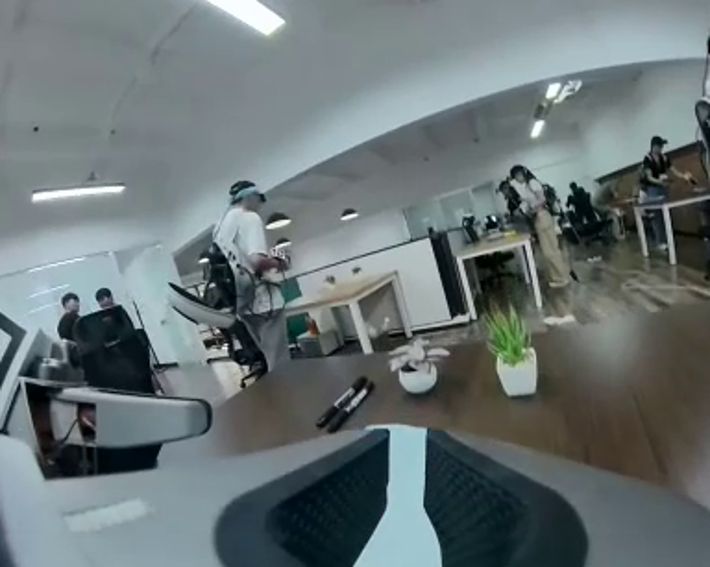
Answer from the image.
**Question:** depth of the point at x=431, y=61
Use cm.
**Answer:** Close to 221.1 cm.

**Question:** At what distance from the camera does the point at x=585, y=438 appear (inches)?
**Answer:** Somewhere near 7.9 in.

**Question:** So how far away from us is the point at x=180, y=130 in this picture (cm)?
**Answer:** 359.7 cm from the camera.

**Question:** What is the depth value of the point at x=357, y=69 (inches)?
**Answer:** It's roughly 100.9 in from the lens.

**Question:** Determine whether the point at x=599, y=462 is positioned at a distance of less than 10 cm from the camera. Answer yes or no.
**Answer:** no

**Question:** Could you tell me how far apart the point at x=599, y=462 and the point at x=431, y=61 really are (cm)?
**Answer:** Around 312.5 cm.

